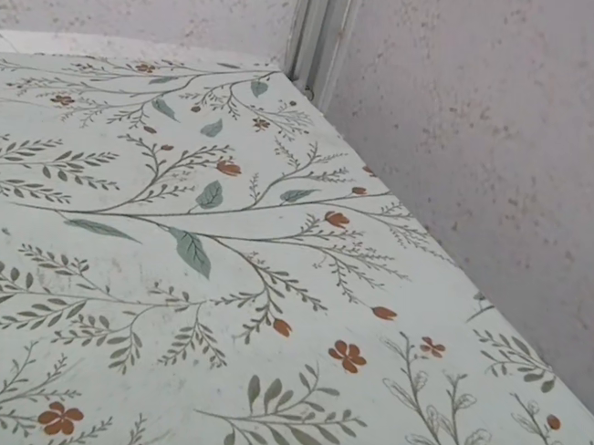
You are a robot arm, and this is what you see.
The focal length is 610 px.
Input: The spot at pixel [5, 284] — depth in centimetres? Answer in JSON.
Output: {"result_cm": 25.8}
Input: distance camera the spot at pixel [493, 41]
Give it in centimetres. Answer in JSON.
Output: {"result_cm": 42.0}
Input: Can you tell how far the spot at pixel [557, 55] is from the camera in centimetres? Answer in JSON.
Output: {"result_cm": 38.1}
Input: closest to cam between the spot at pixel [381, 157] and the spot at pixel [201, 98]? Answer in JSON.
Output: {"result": "spot at pixel [201, 98]"}
